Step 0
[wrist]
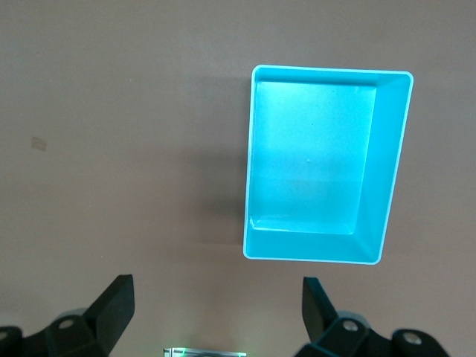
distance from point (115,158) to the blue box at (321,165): 16.0 inches
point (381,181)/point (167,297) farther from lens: point (167,297)
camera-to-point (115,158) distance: 22.3 inches
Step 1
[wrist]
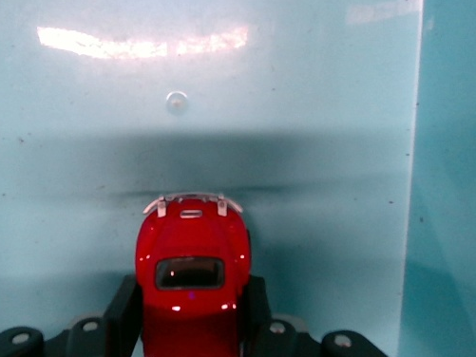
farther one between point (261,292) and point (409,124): point (409,124)
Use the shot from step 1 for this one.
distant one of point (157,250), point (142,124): point (142,124)
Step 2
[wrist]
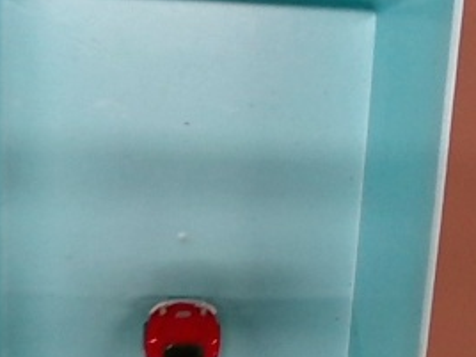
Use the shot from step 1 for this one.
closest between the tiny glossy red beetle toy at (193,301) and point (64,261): the tiny glossy red beetle toy at (193,301)
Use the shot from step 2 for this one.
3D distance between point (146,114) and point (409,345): 7.7 inches
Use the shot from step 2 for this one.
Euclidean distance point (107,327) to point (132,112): 5.3 inches
